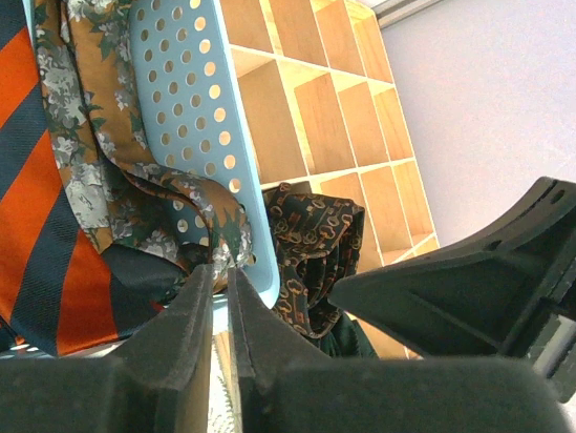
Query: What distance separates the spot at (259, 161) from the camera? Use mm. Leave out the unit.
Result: 419
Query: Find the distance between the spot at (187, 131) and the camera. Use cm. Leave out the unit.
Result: 28.4
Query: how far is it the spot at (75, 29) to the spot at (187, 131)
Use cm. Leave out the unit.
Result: 9.0
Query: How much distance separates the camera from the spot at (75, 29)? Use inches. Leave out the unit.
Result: 10.0
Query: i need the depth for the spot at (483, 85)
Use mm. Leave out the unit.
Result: 657
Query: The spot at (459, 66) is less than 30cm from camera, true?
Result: No
